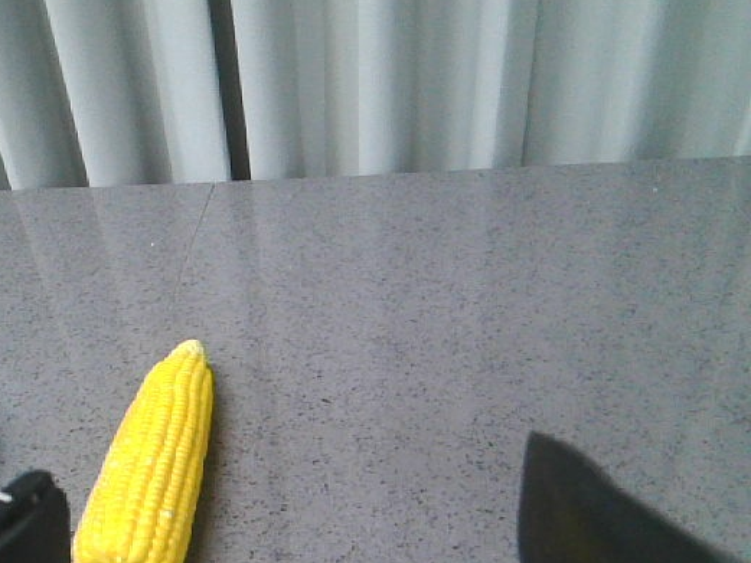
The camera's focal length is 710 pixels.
Looking down the gripper's axis, how far ahead of the tips is the corn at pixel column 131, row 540?
a. 95mm
b. 157mm
c. 57mm
Answer:
b.
For the next grasp on the corn, shift left or shift right?
a. left
b. right
Answer:
a.
